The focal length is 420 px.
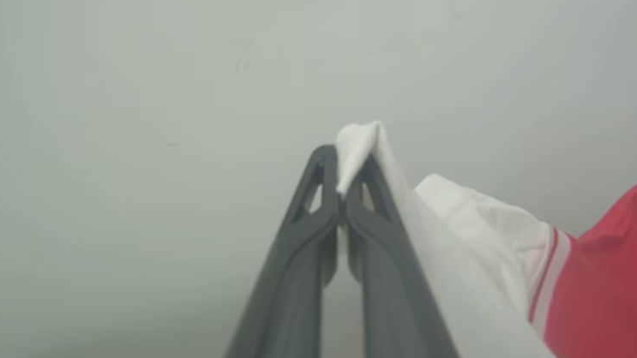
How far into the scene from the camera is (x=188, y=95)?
1.852ft

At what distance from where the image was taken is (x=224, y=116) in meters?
0.579

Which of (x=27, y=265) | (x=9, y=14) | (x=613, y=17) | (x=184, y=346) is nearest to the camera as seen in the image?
(x=184, y=346)

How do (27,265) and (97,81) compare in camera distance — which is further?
(27,265)

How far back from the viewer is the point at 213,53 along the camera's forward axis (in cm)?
54.6

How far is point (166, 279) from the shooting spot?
66.6 centimetres

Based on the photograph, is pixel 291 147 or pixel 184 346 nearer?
pixel 184 346

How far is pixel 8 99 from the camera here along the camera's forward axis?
0.550 m

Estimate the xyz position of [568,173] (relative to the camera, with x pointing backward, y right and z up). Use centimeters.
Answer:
(-66.2, 41.7, 0.7)

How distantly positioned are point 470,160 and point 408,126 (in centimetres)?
11.9

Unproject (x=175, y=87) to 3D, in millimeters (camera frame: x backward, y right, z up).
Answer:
(-559, -186, 121)

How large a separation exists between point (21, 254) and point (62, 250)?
0.056m

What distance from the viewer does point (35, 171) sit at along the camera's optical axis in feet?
1.930

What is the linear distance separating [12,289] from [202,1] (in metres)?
0.498

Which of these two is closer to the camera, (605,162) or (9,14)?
(9,14)

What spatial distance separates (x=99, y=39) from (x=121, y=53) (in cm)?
2.9

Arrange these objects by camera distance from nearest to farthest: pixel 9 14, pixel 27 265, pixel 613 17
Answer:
pixel 9 14
pixel 613 17
pixel 27 265

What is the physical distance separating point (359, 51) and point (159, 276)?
0.442 m

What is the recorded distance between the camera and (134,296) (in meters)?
0.673

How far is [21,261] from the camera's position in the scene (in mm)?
637

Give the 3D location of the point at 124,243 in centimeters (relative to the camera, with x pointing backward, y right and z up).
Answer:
(-63.9, -27.3, -9.0)

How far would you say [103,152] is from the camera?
0.585 m

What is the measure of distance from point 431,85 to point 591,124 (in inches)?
11.25
